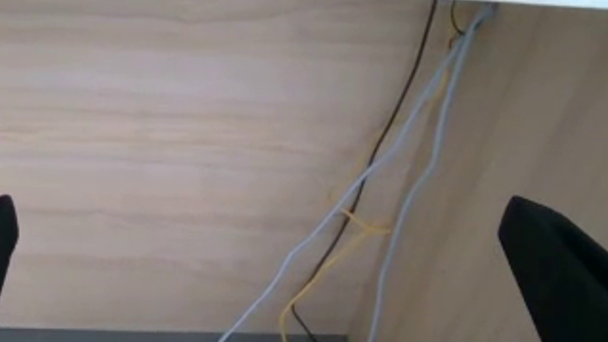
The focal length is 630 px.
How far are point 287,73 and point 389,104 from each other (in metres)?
0.159

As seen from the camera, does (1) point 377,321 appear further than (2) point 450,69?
Yes

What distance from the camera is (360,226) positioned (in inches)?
44.32

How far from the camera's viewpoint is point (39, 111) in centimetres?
92.1

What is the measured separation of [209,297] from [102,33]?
1.870 feet

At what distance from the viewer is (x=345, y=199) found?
1087 mm

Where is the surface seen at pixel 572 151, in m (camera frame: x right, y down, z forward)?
(0.259, -0.016, 0.669)

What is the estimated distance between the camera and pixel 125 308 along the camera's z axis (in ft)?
4.015

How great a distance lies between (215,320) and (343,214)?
0.369 meters

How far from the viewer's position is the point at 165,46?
2.908 feet

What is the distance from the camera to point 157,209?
41.99 inches

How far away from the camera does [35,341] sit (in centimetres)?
121.0

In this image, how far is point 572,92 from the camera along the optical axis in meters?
0.681

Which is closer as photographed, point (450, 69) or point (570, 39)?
point (570, 39)

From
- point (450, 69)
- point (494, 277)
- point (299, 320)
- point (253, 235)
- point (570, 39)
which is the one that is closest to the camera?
point (570, 39)

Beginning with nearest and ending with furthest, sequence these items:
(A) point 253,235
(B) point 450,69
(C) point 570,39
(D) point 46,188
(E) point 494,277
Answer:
(C) point 570,39, (E) point 494,277, (B) point 450,69, (D) point 46,188, (A) point 253,235

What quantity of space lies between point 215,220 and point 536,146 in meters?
0.548

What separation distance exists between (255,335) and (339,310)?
0.180 m

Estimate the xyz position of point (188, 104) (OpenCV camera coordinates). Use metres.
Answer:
(-0.166, -0.097, 0.947)

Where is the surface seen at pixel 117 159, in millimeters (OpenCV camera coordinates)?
(-287, -18, 992)

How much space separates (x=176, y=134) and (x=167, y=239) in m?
0.227

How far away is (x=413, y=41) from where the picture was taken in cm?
92.4
